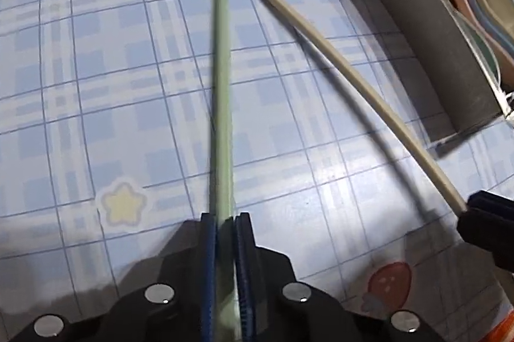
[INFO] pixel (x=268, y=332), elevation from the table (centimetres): 6
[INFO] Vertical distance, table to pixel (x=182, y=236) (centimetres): 0
